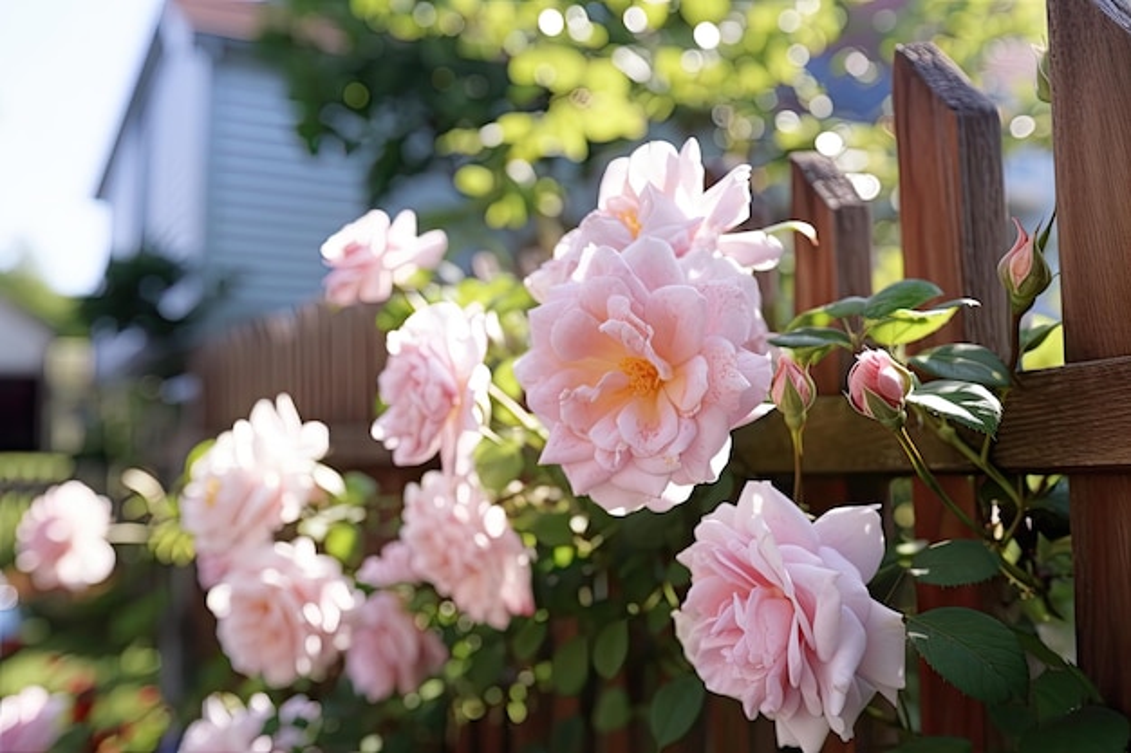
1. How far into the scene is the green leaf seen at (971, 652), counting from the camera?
24.6 inches
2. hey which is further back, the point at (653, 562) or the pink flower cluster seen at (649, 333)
the point at (653, 562)
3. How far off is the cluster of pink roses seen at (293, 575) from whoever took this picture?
38.5 inches
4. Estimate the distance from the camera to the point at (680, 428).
25.3 inches
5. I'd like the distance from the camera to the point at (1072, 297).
27.0 inches
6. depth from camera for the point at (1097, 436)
26.0 inches
